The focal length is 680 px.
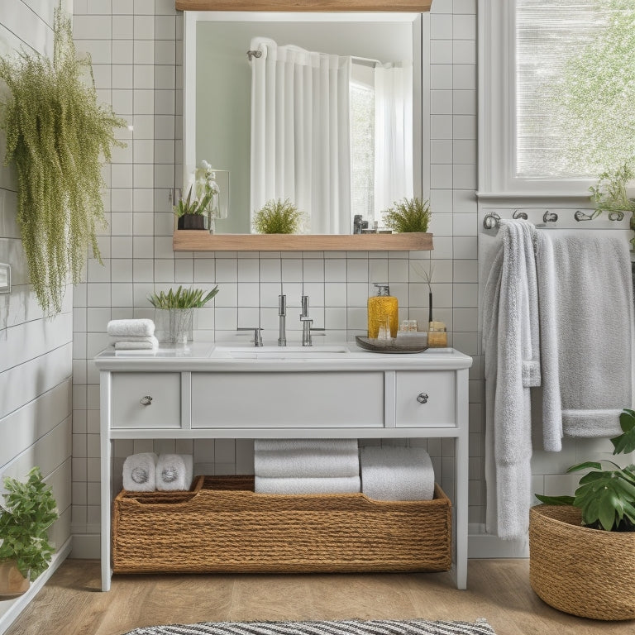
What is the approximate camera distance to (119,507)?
2314 millimetres

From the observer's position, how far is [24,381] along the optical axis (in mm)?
2154

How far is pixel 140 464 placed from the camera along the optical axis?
237cm

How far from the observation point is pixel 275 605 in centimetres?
218

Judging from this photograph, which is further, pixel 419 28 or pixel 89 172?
pixel 419 28

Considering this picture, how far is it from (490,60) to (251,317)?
4.44 feet

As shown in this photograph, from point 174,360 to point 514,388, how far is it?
3.85ft

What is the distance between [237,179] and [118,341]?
2.51 ft

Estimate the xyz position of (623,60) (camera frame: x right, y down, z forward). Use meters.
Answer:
(1.18, -0.99, 2.63)

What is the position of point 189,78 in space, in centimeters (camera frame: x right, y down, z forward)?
(-48, -90, 256)

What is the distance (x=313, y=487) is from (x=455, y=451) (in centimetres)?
52

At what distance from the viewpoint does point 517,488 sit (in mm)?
2375

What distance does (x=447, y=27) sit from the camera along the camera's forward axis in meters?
2.63

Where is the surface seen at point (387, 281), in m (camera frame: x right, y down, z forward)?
(0.27, -0.14, 2.66)

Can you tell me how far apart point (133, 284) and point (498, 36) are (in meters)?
1.70

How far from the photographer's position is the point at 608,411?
8.33 feet

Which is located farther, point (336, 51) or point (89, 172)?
point (336, 51)

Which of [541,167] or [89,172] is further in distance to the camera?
[541,167]

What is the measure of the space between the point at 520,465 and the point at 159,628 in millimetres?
1296

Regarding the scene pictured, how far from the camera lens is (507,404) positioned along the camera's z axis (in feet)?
7.81

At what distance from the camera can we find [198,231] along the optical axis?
8.27 ft
